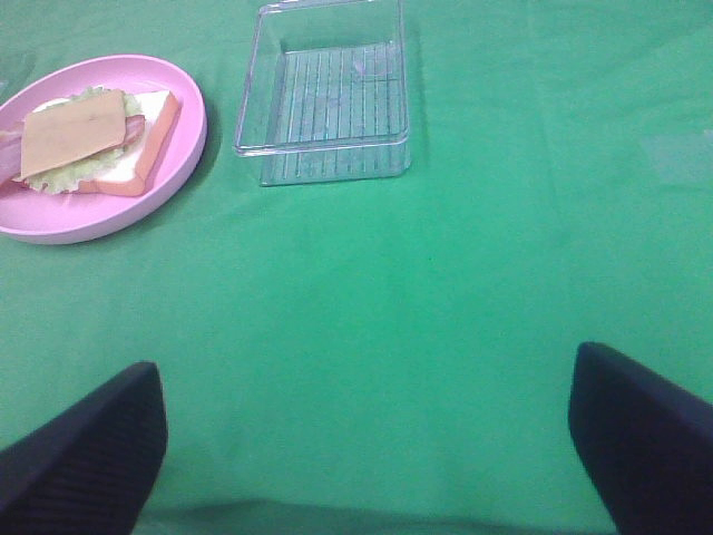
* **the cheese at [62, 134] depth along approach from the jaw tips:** 37.4 cm
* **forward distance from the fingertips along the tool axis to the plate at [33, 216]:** 33.2 cm
